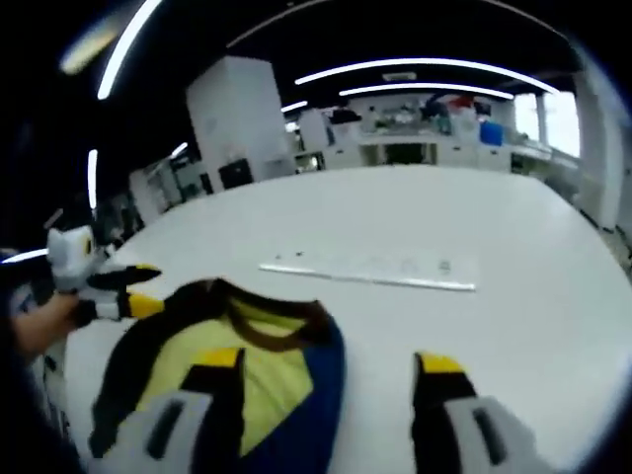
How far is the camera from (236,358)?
0.09 m

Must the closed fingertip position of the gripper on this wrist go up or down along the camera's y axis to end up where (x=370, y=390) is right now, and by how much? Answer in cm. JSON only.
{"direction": "down", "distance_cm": 4.7}

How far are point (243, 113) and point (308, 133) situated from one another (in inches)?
38.66

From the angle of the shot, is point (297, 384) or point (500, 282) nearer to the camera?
point (297, 384)

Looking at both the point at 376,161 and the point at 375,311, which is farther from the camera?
the point at 376,161

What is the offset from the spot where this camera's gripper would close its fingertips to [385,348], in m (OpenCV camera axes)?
(0.041, 0.023, 0.034)

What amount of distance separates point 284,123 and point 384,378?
341.4 centimetres

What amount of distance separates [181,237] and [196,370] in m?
0.68

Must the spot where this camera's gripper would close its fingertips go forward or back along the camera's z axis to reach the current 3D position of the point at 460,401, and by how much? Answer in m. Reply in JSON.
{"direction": "back", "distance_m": 0.075}

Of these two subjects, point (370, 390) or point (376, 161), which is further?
point (376, 161)

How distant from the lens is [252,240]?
1.334ft

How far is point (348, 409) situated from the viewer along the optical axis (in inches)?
4.84

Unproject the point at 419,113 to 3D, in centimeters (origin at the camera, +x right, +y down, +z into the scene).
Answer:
(252.9, -386.5, 415.5)

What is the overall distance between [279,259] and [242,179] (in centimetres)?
234.5

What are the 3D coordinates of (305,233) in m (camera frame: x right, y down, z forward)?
(-0.035, -0.042, 0.375)

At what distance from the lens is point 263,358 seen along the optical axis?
17.0 cm

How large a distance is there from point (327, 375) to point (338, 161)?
216.0 centimetres

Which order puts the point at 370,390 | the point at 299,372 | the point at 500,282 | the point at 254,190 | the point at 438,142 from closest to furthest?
1. the point at 370,390
2. the point at 299,372
3. the point at 500,282
4. the point at 254,190
5. the point at 438,142

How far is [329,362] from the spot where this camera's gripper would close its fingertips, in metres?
0.03

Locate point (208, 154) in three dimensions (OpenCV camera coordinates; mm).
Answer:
(-1663, -1468, 2369)

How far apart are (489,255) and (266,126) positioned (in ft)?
9.87

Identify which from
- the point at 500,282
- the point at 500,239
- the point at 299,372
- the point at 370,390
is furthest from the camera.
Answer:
the point at 500,239

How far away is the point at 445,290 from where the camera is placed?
0.19m

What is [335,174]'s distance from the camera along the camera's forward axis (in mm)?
753

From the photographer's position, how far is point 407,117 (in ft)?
14.20

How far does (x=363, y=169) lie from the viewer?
2.423 ft

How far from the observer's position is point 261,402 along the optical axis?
0.13 metres
